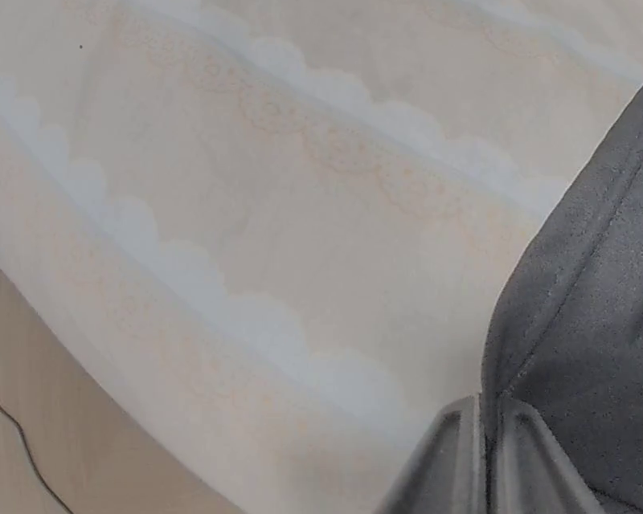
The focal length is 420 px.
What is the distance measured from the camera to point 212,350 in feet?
0.402

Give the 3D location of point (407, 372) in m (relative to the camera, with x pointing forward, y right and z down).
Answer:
(0.110, 0.021, 0.031)

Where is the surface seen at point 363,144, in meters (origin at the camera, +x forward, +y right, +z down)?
(0.133, 0.012, -0.036)

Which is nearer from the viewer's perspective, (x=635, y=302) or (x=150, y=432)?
(x=635, y=302)

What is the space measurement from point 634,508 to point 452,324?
0.074 m

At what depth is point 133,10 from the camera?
17.7cm

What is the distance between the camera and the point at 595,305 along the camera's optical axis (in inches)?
3.89

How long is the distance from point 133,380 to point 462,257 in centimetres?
10.2

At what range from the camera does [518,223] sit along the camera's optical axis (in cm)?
11.5

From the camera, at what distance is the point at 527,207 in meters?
0.115

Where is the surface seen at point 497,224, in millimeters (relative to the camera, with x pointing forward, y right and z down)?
(116, 51, -9)

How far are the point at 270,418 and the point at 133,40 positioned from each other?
0.158 m

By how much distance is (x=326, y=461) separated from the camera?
4.22 inches

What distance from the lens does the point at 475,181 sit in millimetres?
122

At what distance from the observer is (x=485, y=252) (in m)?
0.115

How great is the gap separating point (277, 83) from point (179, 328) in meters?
0.088

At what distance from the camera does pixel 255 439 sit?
11.3 centimetres

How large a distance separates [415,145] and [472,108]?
0.085 feet

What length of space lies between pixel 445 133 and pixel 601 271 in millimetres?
67

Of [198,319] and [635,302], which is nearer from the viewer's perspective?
[635,302]
